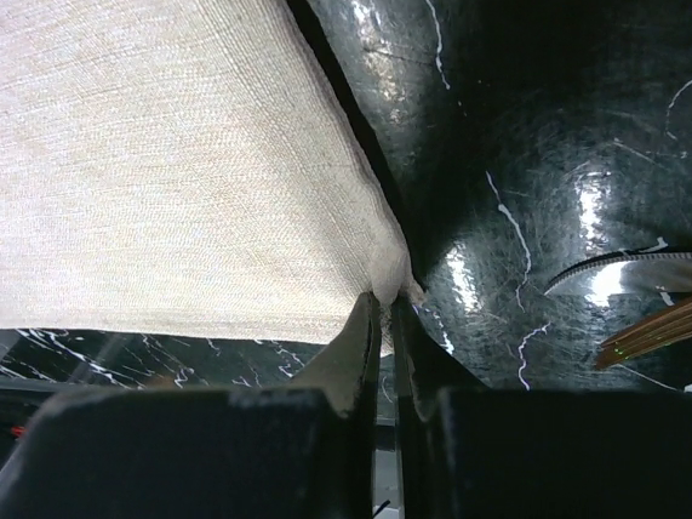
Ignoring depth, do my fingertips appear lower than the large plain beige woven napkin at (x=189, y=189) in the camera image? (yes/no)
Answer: Yes.
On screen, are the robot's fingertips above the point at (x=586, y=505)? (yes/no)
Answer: Yes.
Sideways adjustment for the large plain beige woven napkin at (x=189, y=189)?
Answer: About 5.6 centimeters left.
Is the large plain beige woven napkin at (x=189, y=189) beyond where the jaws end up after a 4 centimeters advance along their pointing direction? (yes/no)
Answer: No.
